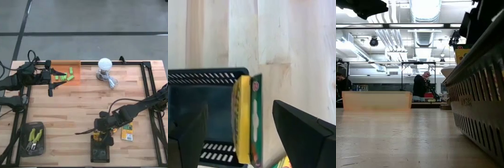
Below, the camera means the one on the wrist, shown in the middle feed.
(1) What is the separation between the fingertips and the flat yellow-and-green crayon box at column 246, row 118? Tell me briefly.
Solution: Roughly 0.7 in.
